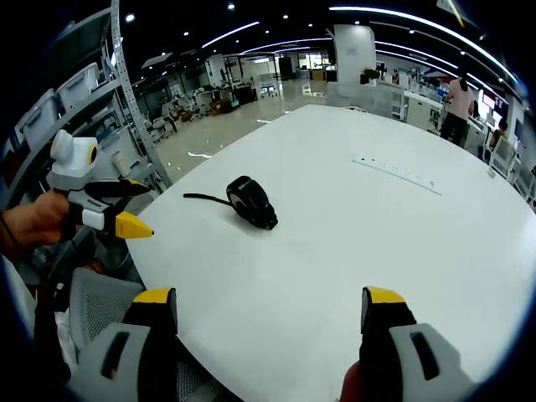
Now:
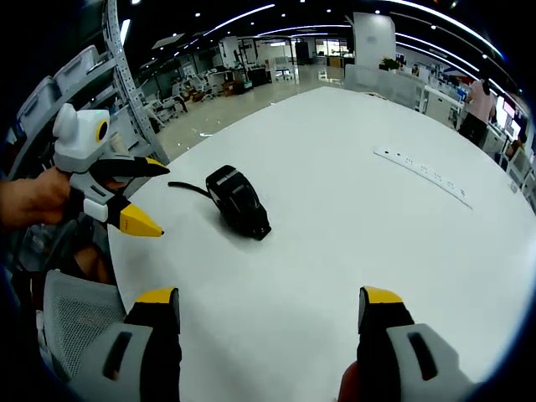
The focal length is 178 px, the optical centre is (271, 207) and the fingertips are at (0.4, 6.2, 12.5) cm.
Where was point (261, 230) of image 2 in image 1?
[271, 222]
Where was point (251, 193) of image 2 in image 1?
[263, 194]
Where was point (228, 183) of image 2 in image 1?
[246, 188]
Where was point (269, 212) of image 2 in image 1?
[275, 209]
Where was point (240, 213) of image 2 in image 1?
[256, 209]
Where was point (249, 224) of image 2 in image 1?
[261, 218]
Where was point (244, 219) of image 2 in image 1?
[257, 215]
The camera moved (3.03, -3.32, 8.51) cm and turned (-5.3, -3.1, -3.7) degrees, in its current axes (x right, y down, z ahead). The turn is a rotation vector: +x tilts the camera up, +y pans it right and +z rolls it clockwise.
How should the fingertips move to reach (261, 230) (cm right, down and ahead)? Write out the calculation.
Same point in image 1: (271, 222)
Lens distortion: small
Without the rotation = (271, 222) rotated by (5.3, 3.1, 3.7) degrees = (280, 206)
Shift in y = 206 − 230 = -24 px
Pixels from centre = 206 − 207 = -1 px
Depth = (focal length × move down − pixels from centre × move ahead) ÷ shift = (178 × (-3.32) − (-1) × 8.51) ÷ (-24) = (-590.96 − (-8.51)) ÷ (-24) = -582.45 ÷ (-24) = 24.3 cm
Right of the camera ≈ -1.4 cm
Down from the camera ≈ 3.3 cm
From the fingertips = (right, down, depth) − fingertips = (-1.4, 3.3, 24.3) − (0.4, 6.2, 12.5) = (-1.8, -2.9, 11.8) cm
Between the fingers? no
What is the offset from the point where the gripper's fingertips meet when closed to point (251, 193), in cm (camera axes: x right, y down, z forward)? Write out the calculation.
Same point in image 1: (263, 194)
Lens distortion: small
Without the rotation = (263, 194) rotated by (5.3, 3.1, 3.7) degrees = (274, 177)
Shift in x = 274 − 251 = 23 px
Pixels from centre = 274 − 271 = 3 px
Depth = (focal length × move right − pixels from centre × move ahead) ÷ shift = (178 × 3.03 − 3 × 8.51) ÷ 23 = (539.34 − 25.53) ÷ 23 = 513.81 ÷ 23 = 22.3 cm
Right of the camera = (x − centre x) × depth ÷ focal length = (251 − 271) × 22.3 ÷ 178 = -2.5 cm
Down from the camera = (y − centre y) × depth ÷ focal length = (193 − 207) × 22.3 ÷ 178 = -1.8 cm
From the fingertips = (right, down, depth) − fingertips = (-2.5, -1.8, 22.3) − (0.4, 6.2, 12.5) = (-2.9, -8.0, 9.8) cm
Between the fingers? no
